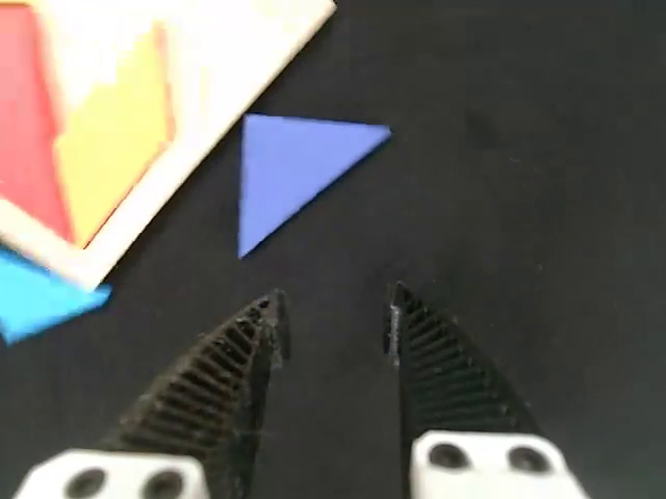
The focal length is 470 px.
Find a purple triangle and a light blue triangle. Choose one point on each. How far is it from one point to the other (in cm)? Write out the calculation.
Purple triangle: pixel (297, 172), depth ≈ 17.1 cm
Light blue triangle: pixel (42, 296), depth ≈ 16.9 cm
Offset across the image ≈ 10.1 cm
Depth offset = 17.1 − 16.9 = 0.2 cm
Distance = √(offset across the image² + depth offset²) = √(10.1² + 0.2²) = 10.1 cm
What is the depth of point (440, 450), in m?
0.076
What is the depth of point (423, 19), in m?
0.162
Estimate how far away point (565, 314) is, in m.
0.217
